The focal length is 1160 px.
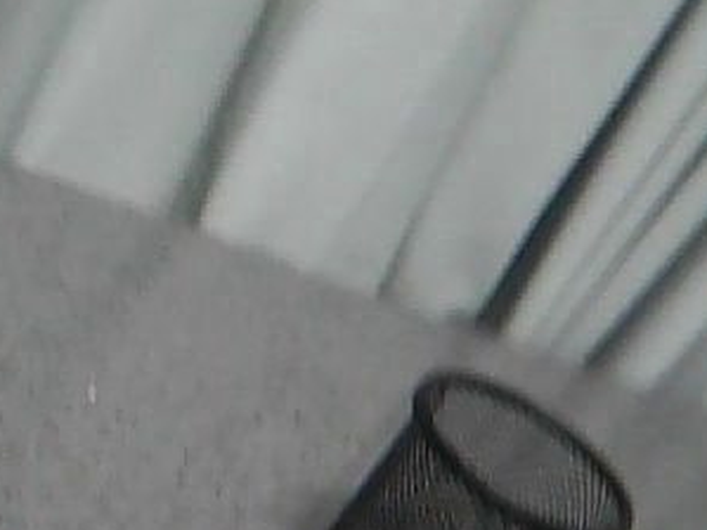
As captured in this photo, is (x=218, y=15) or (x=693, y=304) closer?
(x=218, y=15)

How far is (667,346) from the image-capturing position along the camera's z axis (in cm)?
84.1

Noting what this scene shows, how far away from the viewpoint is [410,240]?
0.761 metres

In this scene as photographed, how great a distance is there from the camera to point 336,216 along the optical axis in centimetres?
67.9

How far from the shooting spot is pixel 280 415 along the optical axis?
53.6 cm

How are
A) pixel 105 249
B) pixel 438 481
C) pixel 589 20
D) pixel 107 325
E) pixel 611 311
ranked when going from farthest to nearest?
pixel 611 311 → pixel 589 20 → pixel 105 249 → pixel 107 325 → pixel 438 481

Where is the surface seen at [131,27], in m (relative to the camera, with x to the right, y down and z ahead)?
(-0.111, -0.118, 0.588)

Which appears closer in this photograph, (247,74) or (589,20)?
(247,74)

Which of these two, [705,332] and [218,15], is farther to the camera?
[705,332]

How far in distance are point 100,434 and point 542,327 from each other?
41.3cm

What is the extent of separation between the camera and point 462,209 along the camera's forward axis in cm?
75.5

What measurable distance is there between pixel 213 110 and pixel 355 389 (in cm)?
17.5

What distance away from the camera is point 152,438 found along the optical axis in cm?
46.6

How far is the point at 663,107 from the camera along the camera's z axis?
72.8cm

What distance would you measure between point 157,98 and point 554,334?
1.091 feet

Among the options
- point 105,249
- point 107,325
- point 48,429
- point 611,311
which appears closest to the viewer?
point 48,429

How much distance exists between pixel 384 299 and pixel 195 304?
6.69 inches

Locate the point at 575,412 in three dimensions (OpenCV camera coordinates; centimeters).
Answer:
(13.8, 9.2, 72.2)

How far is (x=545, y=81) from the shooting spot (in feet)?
2.358

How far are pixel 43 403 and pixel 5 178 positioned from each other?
0.179 meters

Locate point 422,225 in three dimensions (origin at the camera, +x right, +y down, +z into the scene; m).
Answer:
(0.044, -0.025, 0.757)

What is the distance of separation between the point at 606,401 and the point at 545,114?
19.5cm

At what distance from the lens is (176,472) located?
45.4 cm
